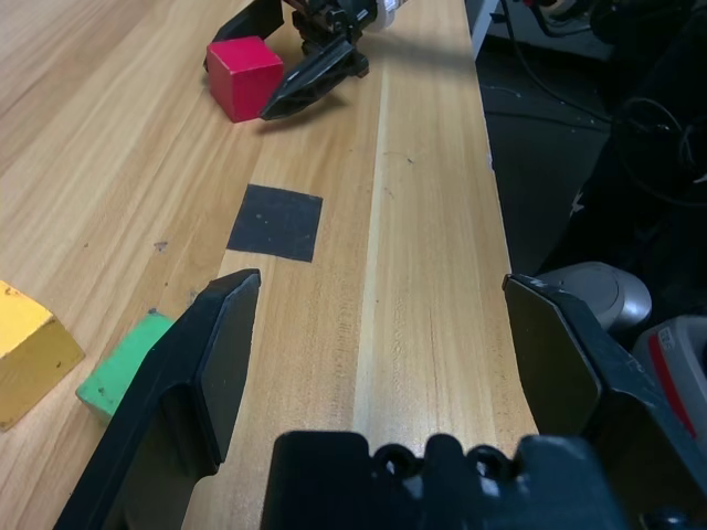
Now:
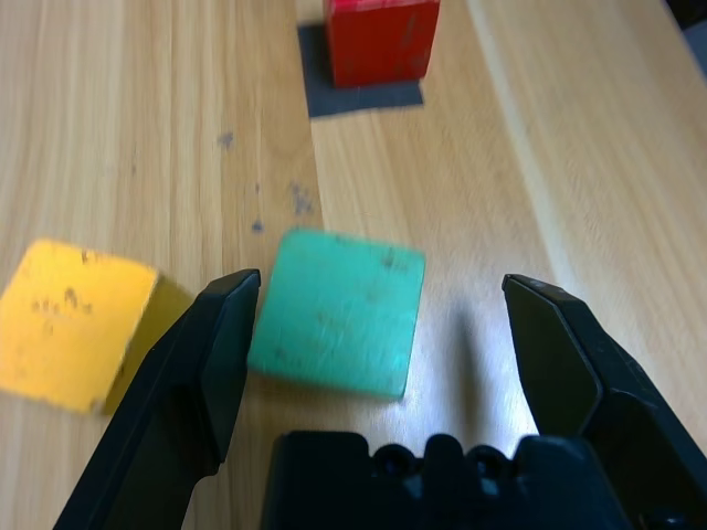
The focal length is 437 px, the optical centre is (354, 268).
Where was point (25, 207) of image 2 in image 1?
out of view
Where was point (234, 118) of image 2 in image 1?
[174, 233]
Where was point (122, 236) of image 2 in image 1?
[52, 288]
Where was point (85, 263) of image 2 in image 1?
[7, 294]
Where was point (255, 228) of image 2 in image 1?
[150, 312]
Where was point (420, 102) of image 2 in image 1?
[309, 260]
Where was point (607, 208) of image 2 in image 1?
[410, 370]
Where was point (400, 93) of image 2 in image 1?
[298, 250]
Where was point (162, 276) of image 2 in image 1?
[55, 318]
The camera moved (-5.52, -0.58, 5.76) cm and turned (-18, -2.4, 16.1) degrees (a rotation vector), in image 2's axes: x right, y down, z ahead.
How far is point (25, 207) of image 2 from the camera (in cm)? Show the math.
Same point in image 1: out of view, so can't triangulate
Estimated depth: about 16.7 cm
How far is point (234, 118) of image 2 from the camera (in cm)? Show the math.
Same point in image 1: (174, 233)
Lens distortion: small
Without the rotation = (174, 233) rotated by (18, 2.4, -16.1) degrees = (163, 143)
Parallax in x = 163 - 234 = -71 px
Pixels from centre = 163 - 354 = -191 px
Depth = (focal length * move right - pixels from centre * move ahead) / parallax = (437 * (-5.52) - (-191) * 5.76) / (-71) = (-2412.24 - (-1100.16)) / (-71) = -1312.08 / (-71) = 18.5 cm
